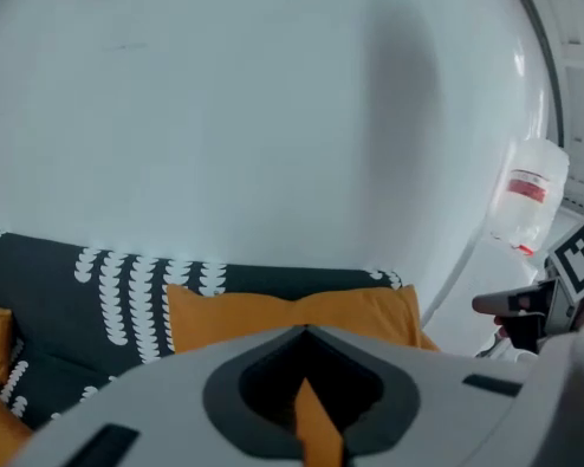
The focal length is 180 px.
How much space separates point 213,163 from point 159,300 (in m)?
0.250

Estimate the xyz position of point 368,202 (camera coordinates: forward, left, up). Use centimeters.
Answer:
(34.8, -15.7, 6.5)

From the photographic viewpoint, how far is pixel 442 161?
35.7 cm

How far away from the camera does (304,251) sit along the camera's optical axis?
349 millimetres

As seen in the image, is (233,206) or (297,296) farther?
(297,296)

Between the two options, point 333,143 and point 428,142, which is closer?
point 333,143

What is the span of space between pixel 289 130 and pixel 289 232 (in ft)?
0.570

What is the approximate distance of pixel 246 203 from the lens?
28.8 centimetres

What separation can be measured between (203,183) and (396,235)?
434 mm

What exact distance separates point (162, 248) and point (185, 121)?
21.1cm

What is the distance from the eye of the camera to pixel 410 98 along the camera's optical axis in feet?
0.907

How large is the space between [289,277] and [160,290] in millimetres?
236

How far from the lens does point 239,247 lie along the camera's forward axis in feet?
1.023

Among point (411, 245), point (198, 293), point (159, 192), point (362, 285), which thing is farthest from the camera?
point (411, 245)

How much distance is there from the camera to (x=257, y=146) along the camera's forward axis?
0.260m

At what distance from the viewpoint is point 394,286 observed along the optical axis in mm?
397

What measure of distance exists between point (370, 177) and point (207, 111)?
1.005 feet

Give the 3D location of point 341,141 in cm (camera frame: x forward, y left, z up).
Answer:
(28.7, -8.4, 16.3)

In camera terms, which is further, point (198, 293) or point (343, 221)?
point (343, 221)

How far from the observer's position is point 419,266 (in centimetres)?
48.2

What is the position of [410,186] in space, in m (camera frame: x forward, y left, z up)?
(0.362, -0.276, 0.114)

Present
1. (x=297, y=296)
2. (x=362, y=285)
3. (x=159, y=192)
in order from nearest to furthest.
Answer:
(x=159, y=192), (x=297, y=296), (x=362, y=285)

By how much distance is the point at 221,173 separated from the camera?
0.858 ft
